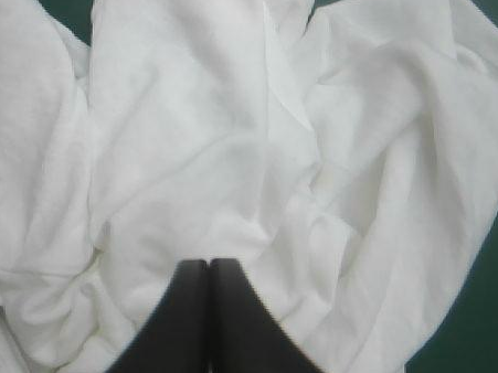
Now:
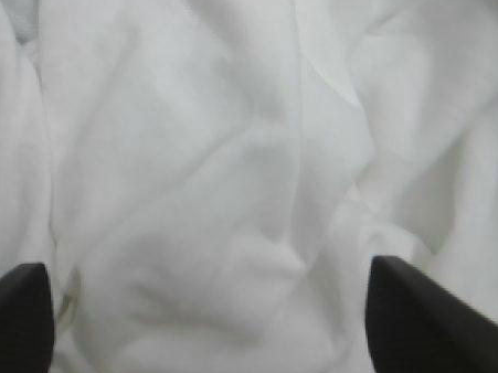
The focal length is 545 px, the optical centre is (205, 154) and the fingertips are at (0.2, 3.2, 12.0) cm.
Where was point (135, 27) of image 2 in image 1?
[156, 68]
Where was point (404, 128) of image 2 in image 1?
[343, 147]
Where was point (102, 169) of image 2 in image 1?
[127, 160]
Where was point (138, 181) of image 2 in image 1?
[152, 169]
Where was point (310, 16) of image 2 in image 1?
[277, 65]
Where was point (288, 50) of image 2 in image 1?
[260, 86]
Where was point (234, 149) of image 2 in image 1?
[220, 149]
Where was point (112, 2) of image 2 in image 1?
[141, 52]
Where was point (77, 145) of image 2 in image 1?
[111, 144]
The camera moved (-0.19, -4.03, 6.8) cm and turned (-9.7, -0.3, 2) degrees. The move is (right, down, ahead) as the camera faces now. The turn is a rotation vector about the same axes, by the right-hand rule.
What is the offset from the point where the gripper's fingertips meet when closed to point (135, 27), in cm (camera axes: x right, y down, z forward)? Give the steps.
Same point in image 1: (156, 68)
Lens distortion: small
Corrected for the turn = (156, 68) rotated by (9.7, 0.3, -2) degrees = (152, -28)
Parallax in y = -28 − 27 = -55 px
Pixels from centre = -28 − 154 = -182 px
Depth = (focal length × move down − pixels from centre × move ahead) / parallax = (545 × (-4.03) − (-182) × 6.8) / (-55) = (-2196.35 − (-1237.6)) / (-55) = -958.75 / (-55) = 17.4 cm
Right of the camera = (x − centre x) × depth / focal length = (135 − 205) × 17.4 / 545 = -2.2 cm
Down from the camera = (y − centre y) × depth / focal length = (27 − 154) × 17.4 / 545 = -4.1 cm
From the fingertips = (right, down, depth) − fingertips = (-2.2, -4.1, 17.4) − (0.2, 3.2, 12.0) = (-2.4, -7.3, 5.4) cm
Would closing now pinch that exact spot? no
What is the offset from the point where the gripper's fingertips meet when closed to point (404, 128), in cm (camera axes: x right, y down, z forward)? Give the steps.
Same point in image 1: (343, 147)
Lens distortion: small
Corrected for the turn = (343, 147) rotated by (9.7, 0.3, -2) degrees = (347, 49)
Parallax in y = 49 − 128 = -79 px
Pixels from centre = 49 − 154 = -105 px
Depth = (focal length × move down − pixels from centre × move ahead) / parallax = (545 × (-4.03) − (-105) × 6.8) / (-79) = (-2196.35 − (-714)) / (-79) = -1482.35 / (-79) = 18.8 cm
Right of the camera = (x − centre x) × depth / focal length = (404 − 205) × 18.8 / 545 = 6.9 cm
Down from the camera = (y − centre y) × depth / focal length = (128 − 154) × 18.8 / 545 = -0.9 cm
From the fingertips = (right, down, depth) − fingertips = (6.9, -0.9, 18.8) − (0.2, 3.2, 12.0) = (6.7, -4.1, 6.8) cm
Would closing now pinch that exact spot? no
